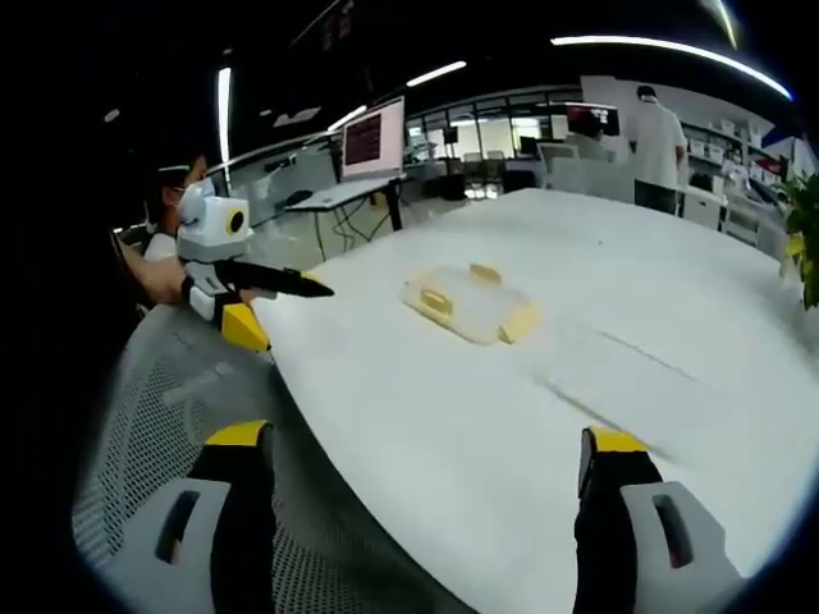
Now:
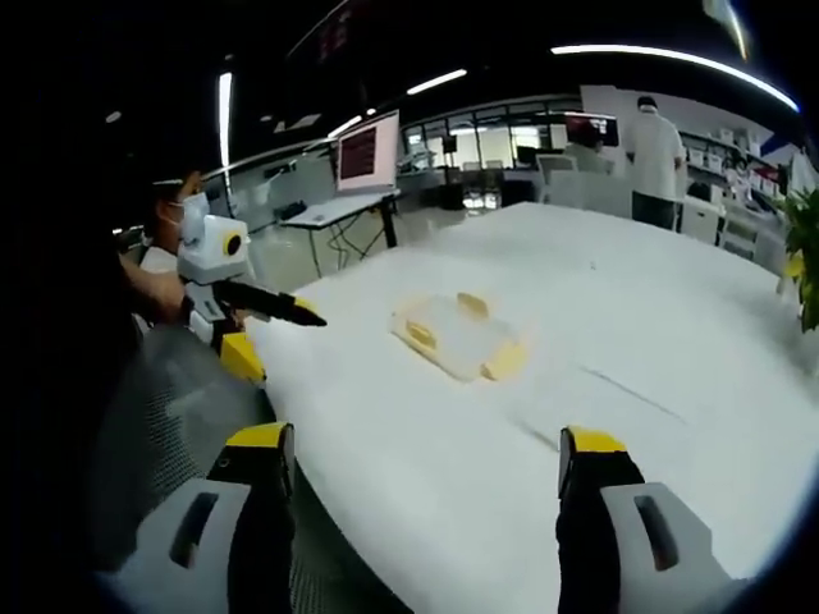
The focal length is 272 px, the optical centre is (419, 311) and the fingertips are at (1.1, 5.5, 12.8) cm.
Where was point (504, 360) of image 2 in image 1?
[519, 323]
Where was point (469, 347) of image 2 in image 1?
[483, 312]
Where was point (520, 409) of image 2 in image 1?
[540, 371]
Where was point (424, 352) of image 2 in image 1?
[438, 319]
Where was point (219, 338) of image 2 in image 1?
[220, 311]
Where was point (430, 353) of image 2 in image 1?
[445, 320]
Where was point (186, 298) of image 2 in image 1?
[186, 278]
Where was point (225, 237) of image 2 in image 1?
[228, 214]
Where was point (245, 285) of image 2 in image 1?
[248, 264]
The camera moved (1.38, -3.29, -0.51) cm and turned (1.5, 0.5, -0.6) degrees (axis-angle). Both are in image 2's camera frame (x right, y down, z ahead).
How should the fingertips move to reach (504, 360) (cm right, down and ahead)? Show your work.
Match in image 1: (519, 323)
Lens distortion: small
Without the rotation = (519, 323) rotated by (-1.5, -0.5, 0.6) degrees = (516, 331)
Disparity in y = 331 - 360 = -29 px
Pixels from centre = 331 - 311 = 20 px
Depth = (focal length * move down - pixels from centre * move ahead) / disparity = (272 * (-3.29) - 20 * (-0.51)) / (-29) = (-894.88 - (-10.2)) / (-29) = -884.68 / (-29) = 30.5 cm
Right of the camera ~ 10.1 cm
Down from the camera ~ 5.8 cm
From the fingertips = (right, down, depth) - fingertips = (10.1, 5.8, 30.5) - (1.1, 5.5, 12.8) = (9.0, 0.3, 17.7) cm
Between the fingers? no
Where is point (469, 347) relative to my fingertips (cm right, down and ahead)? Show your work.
Match in image 1: (483, 312)
Lens distortion: small
Without the rotation = (483, 312) rotated by (-1.5, -0.5, 0.6) degrees = (480, 320)
Disparity in y = 320 - 347 = -27 px
Pixels from centre = 320 - 311 = 9 px
Depth = (focal length * move down - pixels from centre * move ahead) / disparity = (272 * (-3.29) - 9 * (-0.51)) / (-27) = (-894.88 - (-4.59)) / (-27) = -890.29 / (-27) = 33.0 cm
Right of the camera ~ 6.2 cm
Down from the camera ~ 4.5 cm
From the fingertips = (right, down, depth) - fingertips = (6.2, 4.5, 33.0) - (1.1, 5.5, 12.8) = (5.1, -1.0, 20.2) cm
Between the fingers? no
